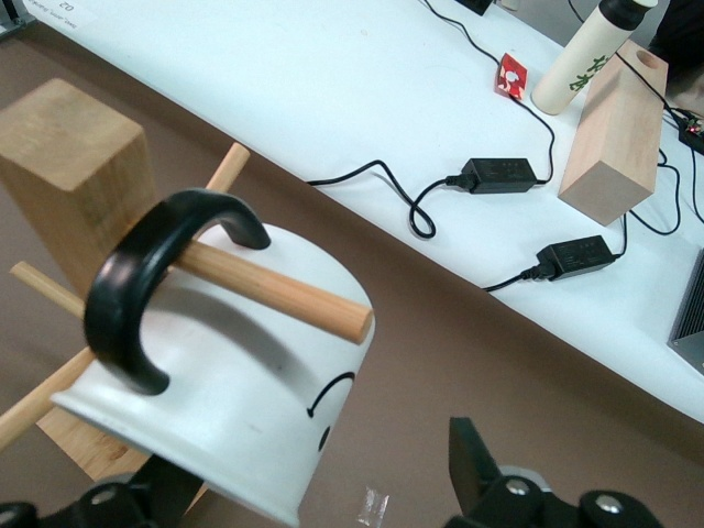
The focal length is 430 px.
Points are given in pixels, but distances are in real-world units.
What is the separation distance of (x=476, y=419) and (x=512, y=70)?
0.66 m

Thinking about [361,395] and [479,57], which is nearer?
[361,395]

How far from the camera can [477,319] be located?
520 mm

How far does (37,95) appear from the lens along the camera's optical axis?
10.1 cm

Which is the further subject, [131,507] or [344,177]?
[344,177]

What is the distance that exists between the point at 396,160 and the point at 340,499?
443 mm

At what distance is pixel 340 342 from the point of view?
0.15 m

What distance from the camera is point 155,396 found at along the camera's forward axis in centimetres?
11.9

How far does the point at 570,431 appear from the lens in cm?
48.7

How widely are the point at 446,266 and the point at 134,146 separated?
48.9cm

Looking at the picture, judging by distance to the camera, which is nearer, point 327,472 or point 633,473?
point 327,472

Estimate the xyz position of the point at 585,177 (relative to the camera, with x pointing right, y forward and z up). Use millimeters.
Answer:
(349, 642, 138)

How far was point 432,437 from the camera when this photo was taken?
0.44m

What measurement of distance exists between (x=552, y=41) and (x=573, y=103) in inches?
7.44

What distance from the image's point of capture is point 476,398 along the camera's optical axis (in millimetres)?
471

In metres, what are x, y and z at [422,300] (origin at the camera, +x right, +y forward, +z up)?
(0.080, 0.509, -0.038)

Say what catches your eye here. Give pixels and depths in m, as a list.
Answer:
- peg (274, 290): 0.107 m
- cup (237, 407): 0.125 m

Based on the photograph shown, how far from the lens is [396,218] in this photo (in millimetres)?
571
